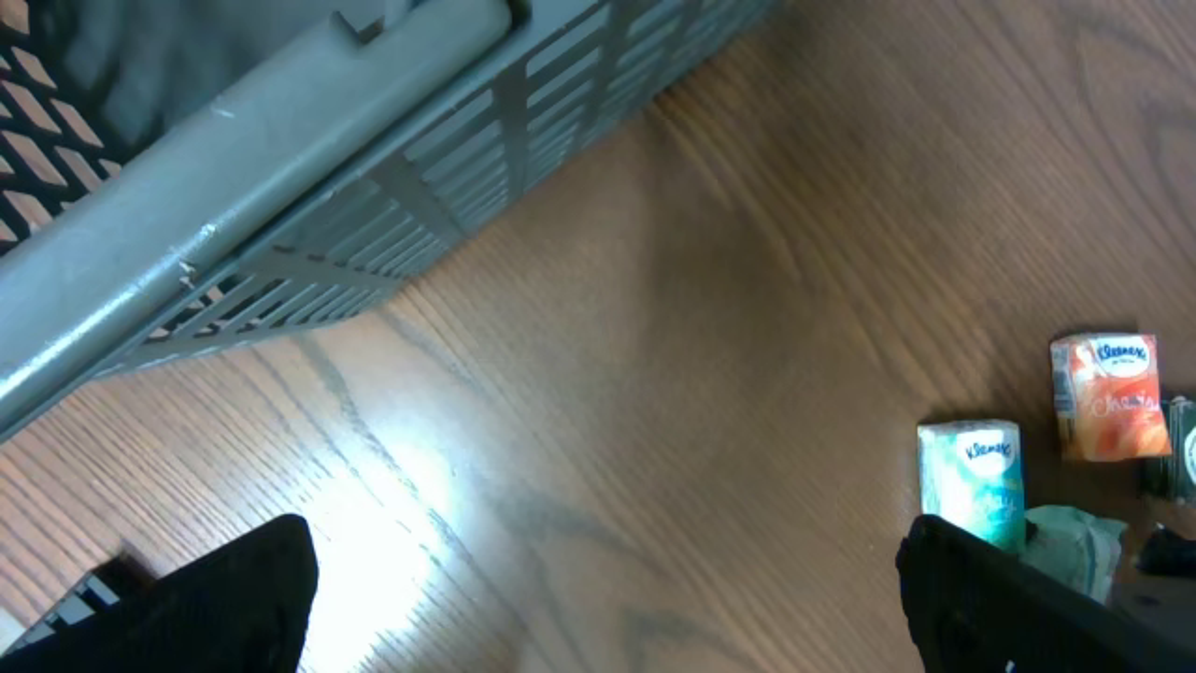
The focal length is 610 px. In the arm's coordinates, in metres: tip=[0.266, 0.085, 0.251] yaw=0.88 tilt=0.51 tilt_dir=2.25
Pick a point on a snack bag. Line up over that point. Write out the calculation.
Snack bag: pixel (1103, 363)
Going straight down, the gripper lands at: (550, 415)
Gap right in the picture ≈ 0.324 m
Gap up in the picture ≈ 0.032 m
Picture right, in the arm's axes = (cos(yaw), sin(yaw)) = (cos(0.88), sin(0.88)) = (0.637, 0.771)
Picture up, in the arm's axes = (-sin(yaw), cos(yaw)) = (-0.771, 0.637)
Move = gap right × picture right + gap up × picture up = 0.324 × (0.637, 0.771) + 0.032 × (-0.771, 0.637) = (0.182, 0.270) m
New position = tip + move = (0.266, 0.085) + (0.182, 0.270) = (0.448, 0.355) m
Distance to move = √(0.182² + 0.270²) = 0.326 m
Lined up already (within 0.02 m)? 0.326 ≥ 0.02, so no
